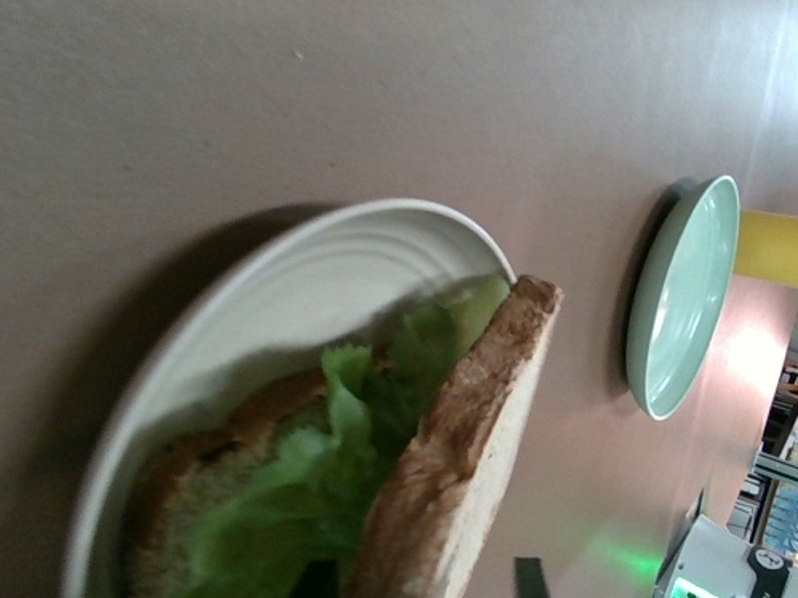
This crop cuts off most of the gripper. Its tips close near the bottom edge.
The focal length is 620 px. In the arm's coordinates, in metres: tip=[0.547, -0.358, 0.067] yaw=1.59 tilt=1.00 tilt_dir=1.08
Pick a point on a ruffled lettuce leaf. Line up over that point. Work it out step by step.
Ruffled lettuce leaf: at (327, 472)
Spot straight below the gripper: (299, 514)
Gap right in the image ≈ 0.011 m
Gap up in the image ≈ 0.010 m
Image right, in the arm's axes = (cos(yaw), sin(yaw)) = (cos(1.59), sin(1.59)) = (-0.019, 1.000)
Image up, in the arm's axes = (-sin(yaw), cos(yaw)) = (-1.000, -0.019)
Move = gap right · image right + gap up · image up = 0.011 · (-0.019, 1.000) + 0.010 · (-1.000, -0.019) = (-0.010, 0.011) m
New position = tip + move = (0.547, -0.358) + (-0.010, 0.011) = (0.537, -0.347) m
Length of the move = √((-0.010)² + 0.011²) = 0.015 m
Lined up already (within 0.02 m)? 0.015 < 0.02, so yes
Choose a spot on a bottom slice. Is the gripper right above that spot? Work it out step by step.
Bottom slice: at (168, 486)
Spot straight below the gripper: (299, 514)
Gap right in the image ≈ -0.030 m
Gap up in the image ≈ 0.028 m
Image right, in the arm's axes = (cos(yaw), sin(yaw)) = (cos(1.59), sin(1.59)) = (-0.019, 1.000)
Image up, in the arm's axes = (-sin(yaw), cos(yaw)) = (-1.000, -0.019)
Move = gap right · image right + gap up · image up = -0.030 · (-0.019, 1.000) + 0.028 · (-1.000, -0.019) = (-0.027, -0.031) m
New position = tip + move = (0.547, -0.358) + (-0.027, -0.031) = (0.520, -0.389) m
Length of the move = √((-0.027)² + (-0.031)²) = 0.041 m
Lined up (within 0.02 m)? 0.041 ≥ 0.02, so no
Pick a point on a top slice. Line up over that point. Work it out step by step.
Top slice: at (469, 416)
Spot straight below the gripper: (299, 514)
Gap right in the image ≈ 0.021 m
Gap up in the image ≈ 0.045 m
Image right, in the arm's axes = (cos(yaw), sin(yaw)) = (cos(1.59), sin(1.59)) = (-0.019, 1.000)
Image up, in the arm's axes = (-sin(yaw), cos(yaw)) = (-1.000, -0.019)
Move = gap right · image right + gap up · image up = 0.021 · (-0.019, 1.000) + 0.045 · (-1.000, -0.019) = (-0.045, 0.020) m
New position = tip + move = (0.547, -0.358) + (-0.045, 0.020) = (0.502, -0.338) m
Length of the move = √((-0.045)² + 0.020²) = 0.049 m
Lined up already (within 0.02 m)? 0.049 ≥ 0.02, so no
